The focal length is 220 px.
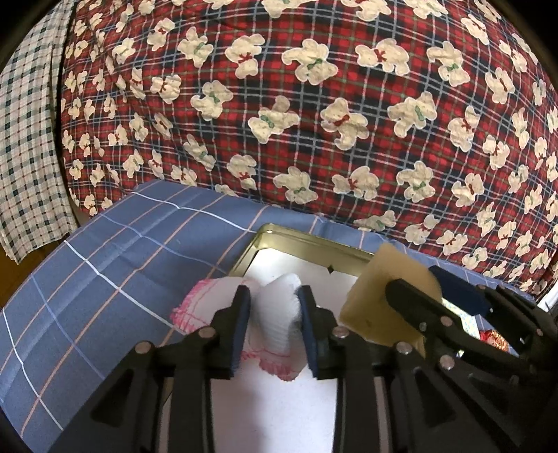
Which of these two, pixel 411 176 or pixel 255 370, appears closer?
pixel 255 370

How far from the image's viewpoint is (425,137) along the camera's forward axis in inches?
8.78

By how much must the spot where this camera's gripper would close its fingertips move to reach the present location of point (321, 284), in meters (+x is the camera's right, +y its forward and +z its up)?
(0.059, 0.118, -0.021)

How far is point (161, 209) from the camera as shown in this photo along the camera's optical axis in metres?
0.336

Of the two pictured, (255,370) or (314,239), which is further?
(314,239)

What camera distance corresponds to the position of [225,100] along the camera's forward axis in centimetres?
27.5

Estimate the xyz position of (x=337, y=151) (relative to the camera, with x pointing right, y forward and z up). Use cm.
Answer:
(9.5, 28.4, 12.8)

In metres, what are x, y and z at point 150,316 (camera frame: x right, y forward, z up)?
(-0.127, 0.186, -0.082)

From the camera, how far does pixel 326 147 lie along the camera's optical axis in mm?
285

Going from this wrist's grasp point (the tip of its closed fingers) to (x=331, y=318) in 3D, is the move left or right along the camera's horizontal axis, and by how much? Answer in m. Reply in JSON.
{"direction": "right", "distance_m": 0.027}

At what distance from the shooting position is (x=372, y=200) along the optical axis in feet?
1.042

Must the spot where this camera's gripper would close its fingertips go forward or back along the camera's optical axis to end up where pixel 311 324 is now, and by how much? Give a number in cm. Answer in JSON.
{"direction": "back", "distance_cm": 4.5}

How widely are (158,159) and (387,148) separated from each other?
1.511ft

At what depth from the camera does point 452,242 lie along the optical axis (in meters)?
0.316

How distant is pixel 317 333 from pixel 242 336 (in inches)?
1.33

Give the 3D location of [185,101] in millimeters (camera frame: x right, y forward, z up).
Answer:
(-150, 288, 234)

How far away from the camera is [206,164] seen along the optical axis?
14.88 inches

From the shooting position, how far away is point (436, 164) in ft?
0.792

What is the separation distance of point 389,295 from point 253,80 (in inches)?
12.19

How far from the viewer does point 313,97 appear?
241 mm

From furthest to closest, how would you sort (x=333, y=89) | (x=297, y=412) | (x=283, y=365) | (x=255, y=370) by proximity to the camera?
(x=333, y=89) > (x=255, y=370) > (x=297, y=412) > (x=283, y=365)

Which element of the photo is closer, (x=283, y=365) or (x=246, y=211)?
(x=283, y=365)

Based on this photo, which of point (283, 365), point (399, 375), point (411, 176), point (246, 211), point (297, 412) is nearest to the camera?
point (399, 375)

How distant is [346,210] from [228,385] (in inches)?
12.23

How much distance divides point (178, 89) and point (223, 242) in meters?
0.279

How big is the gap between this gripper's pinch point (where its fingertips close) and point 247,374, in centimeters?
8.9

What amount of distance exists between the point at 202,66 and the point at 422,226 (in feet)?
1.534
